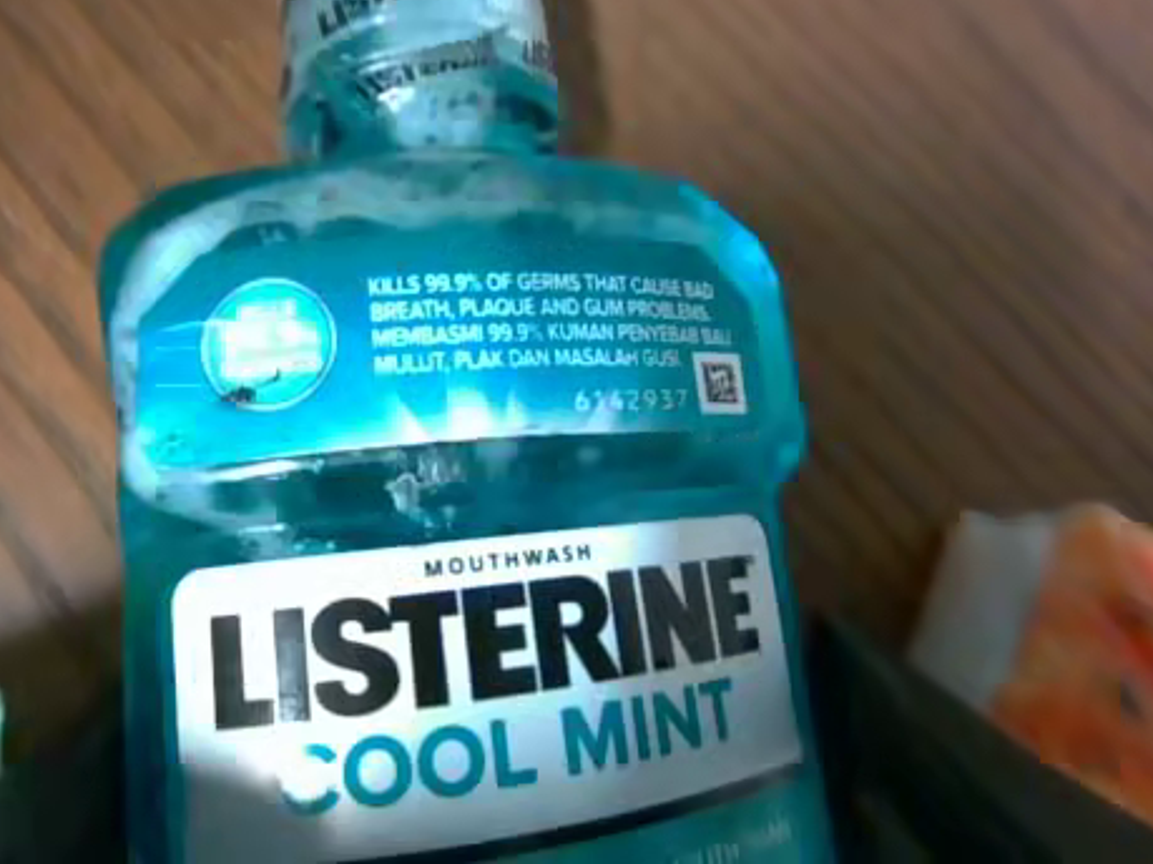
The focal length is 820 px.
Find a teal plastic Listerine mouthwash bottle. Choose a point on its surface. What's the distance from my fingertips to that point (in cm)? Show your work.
Where the fingertips would meet: at (468, 707), depth ≈ 9.5 cm
Teal plastic Listerine mouthwash bottle: at (463, 433), depth ≈ 6.8 cm
Ahead = object depth - fingertip depth = 6.8 - 9.5 = -2.7 cm
Right of the fingertips ≈ 0.0 cm
Down from the fingertips ≈ -3.3 cm
Distance = √(ahead² + right² + down²) = √((-2.7)² + 0.0² + (-3.3)²) = 4.3 cm
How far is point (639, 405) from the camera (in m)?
0.072
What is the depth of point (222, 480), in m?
0.068
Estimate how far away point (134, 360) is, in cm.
7.1
